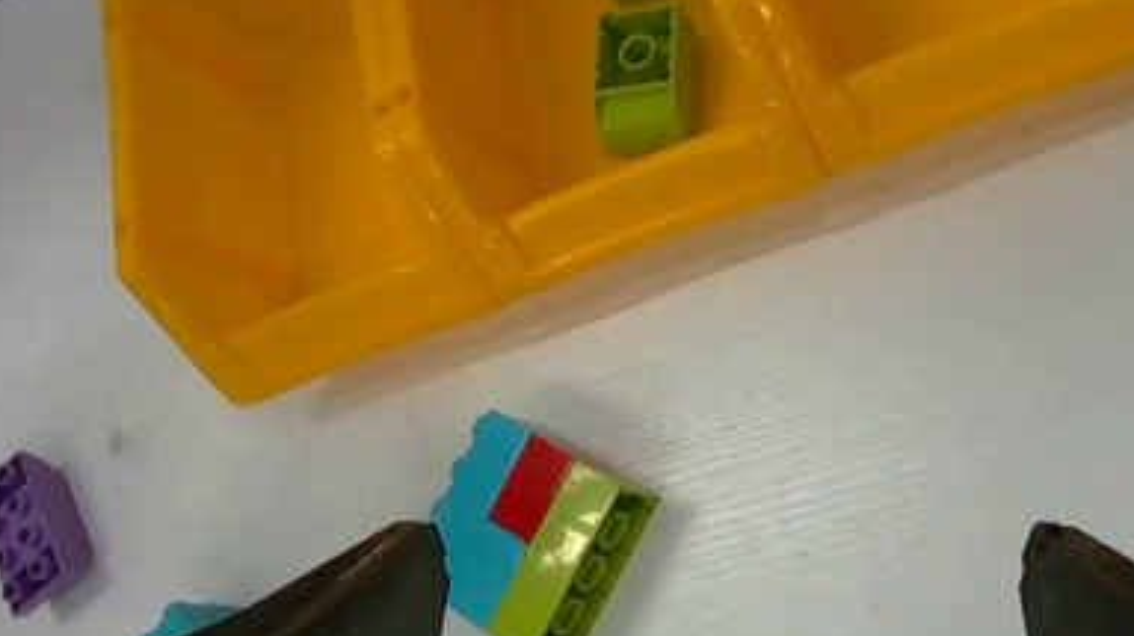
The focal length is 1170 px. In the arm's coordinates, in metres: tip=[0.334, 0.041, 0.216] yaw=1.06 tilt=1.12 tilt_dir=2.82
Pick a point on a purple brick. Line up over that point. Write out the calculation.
Purple brick: at (37, 539)
Spot straight below the gripper: (997, 614)
Offset right in the image ≈ -0.378 m
Offset up in the image ≈ 0.032 m
Image right, in the arm's axes = (cos(yaw), sin(yaw)) = (cos(1.06), sin(1.06)) = (0.489, 0.872)
Image up, in the arm's axes = (-sin(yaw), cos(yaw)) = (-0.872, 0.489)
Move = offset right × image right + offset up × image up = -0.378 × (0.489, 0.872) + 0.032 × (-0.872, 0.489) = (-0.213, -0.314) m
Target = tip + move = (0.334, 0.041) + (-0.213, -0.314) = (0.121, -0.273) m
Length of the move = √((-0.213)² + (-0.314)²) = 0.379 m
Lined up before the move (within 0.02 m)? 0.379 ≥ 0.02, so no
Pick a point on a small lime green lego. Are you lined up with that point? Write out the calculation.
Small lime green lego: at (641, 87)
Spot straight below the gripper: (997, 614)
Offset right in the image ≈ -0.107 m
Offset up in the image ≈ 0.177 m
Image right, in the arm's axes = (cos(yaw), sin(yaw)) = (cos(1.06), sin(1.06)) = (0.489, 0.872)
Image up, in the arm's axes = (-sin(yaw), cos(yaw)) = (-0.872, 0.489)
Move = offset right × image right + offset up × image up = -0.107 × (0.489, 0.872) + 0.177 × (-0.872, 0.489) = (-0.207, -0.007) m
Target = tip + move = (0.334, 0.041) + (-0.207, -0.007) = (0.127, 0.034) m
Length of the move = √((-0.207)² + (-0.007)²) = 0.207 m
Lined up (within 0.02 m)? 0.207 ≥ 0.02, so no
